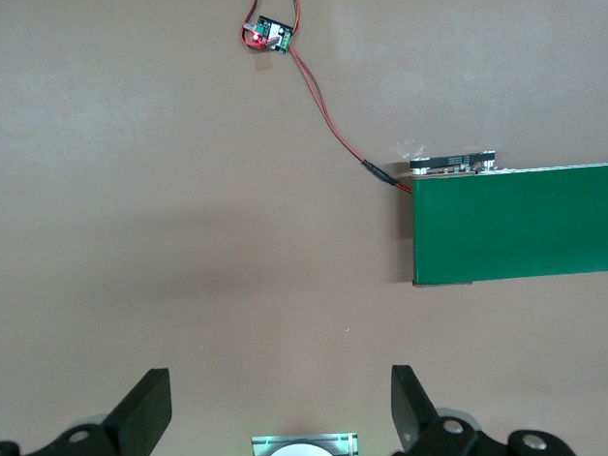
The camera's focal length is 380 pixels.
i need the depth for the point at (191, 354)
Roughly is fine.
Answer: It's roughly 645 mm from the lens.
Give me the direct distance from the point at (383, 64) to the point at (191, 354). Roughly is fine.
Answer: I get 556 mm.
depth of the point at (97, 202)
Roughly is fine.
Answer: 586 mm, roughly.
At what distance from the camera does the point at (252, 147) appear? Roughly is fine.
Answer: Estimated at 558 mm.
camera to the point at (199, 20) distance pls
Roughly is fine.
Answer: About 519 mm from the camera.
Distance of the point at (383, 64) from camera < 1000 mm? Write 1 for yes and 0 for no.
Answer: 1
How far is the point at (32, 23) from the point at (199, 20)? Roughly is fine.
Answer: About 235 mm.
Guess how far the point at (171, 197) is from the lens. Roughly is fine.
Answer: Looks like 580 mm.
